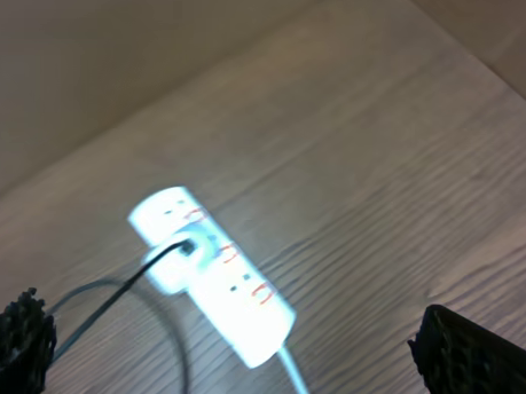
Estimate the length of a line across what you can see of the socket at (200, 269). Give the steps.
Actual span: about 20.7 cm
Edge pixels: (141, 204), (274, 352)
Apparent span = sqrt((274 - 141)^2 + (352 - 204)^2) = 199 px
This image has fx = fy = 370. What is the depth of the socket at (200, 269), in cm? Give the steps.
Distance from the camera = focal length * actual span / apparent span = 370 * 20.7 / 199 = 38.5 cm
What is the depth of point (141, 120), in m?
0.476
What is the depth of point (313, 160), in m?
0.440
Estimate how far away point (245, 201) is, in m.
0.430
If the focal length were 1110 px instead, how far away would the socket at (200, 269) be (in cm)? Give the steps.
Distance from the camera = focal length * actual span / apparent span = 1110 * 20.7 / 199 = 115.5 cm
